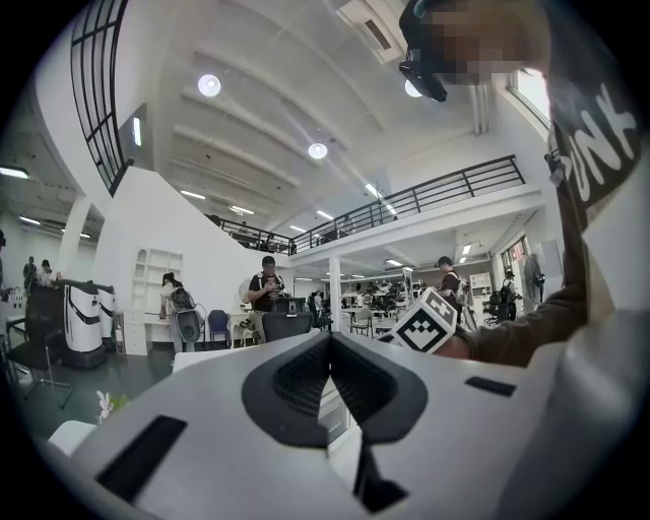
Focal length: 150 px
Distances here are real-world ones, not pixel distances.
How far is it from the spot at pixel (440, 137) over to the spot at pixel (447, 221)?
around 3.14 m
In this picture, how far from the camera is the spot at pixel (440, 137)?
around 3.25 m
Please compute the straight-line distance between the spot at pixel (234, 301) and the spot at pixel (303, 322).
around 2.75 m
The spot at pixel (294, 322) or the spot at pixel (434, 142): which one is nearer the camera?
the spot at pixel (294, 322)
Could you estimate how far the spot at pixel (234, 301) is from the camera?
around 3.33 m
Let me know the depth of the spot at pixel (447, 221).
around 2.62 m
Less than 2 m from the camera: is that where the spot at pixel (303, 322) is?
yes
